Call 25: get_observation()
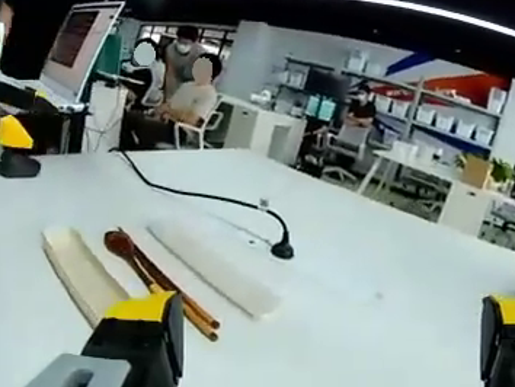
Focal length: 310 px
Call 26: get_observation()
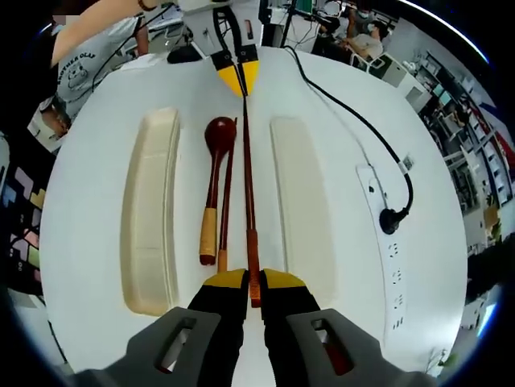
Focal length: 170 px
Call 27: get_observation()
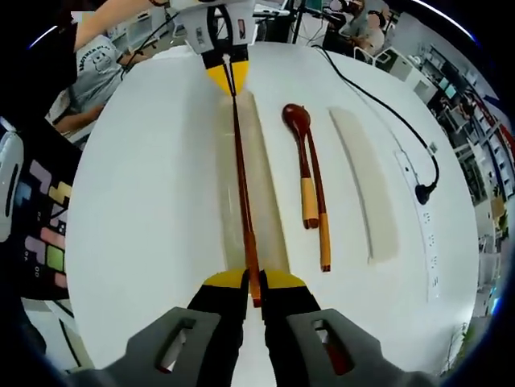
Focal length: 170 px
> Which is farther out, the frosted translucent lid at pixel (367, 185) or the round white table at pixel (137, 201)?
the frosted translucent lid
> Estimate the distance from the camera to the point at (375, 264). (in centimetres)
15 cm
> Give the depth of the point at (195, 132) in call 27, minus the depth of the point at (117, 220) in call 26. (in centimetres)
6 cm
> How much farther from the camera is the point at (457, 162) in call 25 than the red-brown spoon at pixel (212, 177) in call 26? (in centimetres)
228 cm
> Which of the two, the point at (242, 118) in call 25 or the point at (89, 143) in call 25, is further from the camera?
the point at (242, 118) in call 25
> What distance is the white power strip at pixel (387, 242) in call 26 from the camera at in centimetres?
17 cm
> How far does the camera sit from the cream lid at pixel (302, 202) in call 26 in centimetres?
18 cm
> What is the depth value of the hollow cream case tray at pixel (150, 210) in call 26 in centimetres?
16 cm
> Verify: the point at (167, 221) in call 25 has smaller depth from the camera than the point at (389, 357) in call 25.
no
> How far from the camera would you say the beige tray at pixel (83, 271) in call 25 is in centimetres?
32 cm
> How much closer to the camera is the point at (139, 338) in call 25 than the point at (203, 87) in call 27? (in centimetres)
16 cm
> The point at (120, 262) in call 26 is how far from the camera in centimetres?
11 cm
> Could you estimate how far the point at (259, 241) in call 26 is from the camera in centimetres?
16 cm
